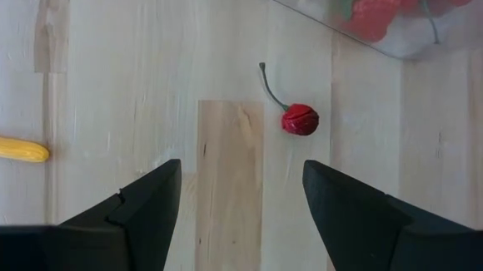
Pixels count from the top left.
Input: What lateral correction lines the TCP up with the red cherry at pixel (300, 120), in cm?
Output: right by 3.9
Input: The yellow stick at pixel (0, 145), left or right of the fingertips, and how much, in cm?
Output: left by 14.9
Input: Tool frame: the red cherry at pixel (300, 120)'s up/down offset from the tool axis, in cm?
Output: up by 0.2
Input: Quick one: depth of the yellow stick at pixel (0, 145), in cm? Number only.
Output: 16.9
